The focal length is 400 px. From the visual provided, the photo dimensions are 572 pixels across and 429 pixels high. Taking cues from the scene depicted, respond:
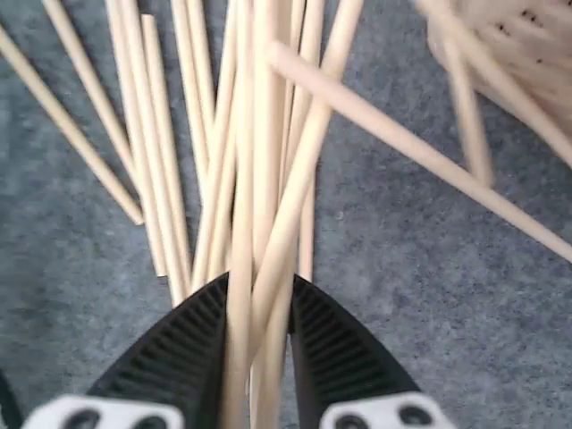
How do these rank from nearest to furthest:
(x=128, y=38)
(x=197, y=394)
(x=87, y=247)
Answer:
1. (x=197, y=394)
2. (x=128, y=38)
3. (x=87, y=247)

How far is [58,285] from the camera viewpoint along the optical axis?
194 mm

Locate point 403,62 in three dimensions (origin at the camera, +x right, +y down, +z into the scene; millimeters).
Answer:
(44, -62, 163)

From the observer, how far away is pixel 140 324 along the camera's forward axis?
199mm

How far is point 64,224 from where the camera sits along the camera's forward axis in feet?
0.61

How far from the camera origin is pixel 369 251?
18.7cm

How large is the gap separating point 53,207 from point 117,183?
1.36 inches

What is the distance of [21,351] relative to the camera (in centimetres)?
20.5

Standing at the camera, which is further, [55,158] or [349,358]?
[55,158]

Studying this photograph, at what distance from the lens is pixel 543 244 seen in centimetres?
18.4

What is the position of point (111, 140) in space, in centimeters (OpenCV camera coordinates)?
(-7.9, -3.2, 17.4)

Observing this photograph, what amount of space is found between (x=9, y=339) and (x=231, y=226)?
131mm

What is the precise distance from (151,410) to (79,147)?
5.25 inches

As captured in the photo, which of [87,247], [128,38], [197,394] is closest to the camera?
[197,394]

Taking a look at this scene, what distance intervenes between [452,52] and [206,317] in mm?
129

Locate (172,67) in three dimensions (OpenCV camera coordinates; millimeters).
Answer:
(-50, -60, 165)

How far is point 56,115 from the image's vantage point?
0.17m

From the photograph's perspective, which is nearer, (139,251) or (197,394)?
(197,394)

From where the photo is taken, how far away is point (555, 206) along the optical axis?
17.9cm

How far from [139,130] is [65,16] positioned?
5.1 cm

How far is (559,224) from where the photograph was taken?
0.595 feet

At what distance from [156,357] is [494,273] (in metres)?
0.16

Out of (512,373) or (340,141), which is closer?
(340,141)
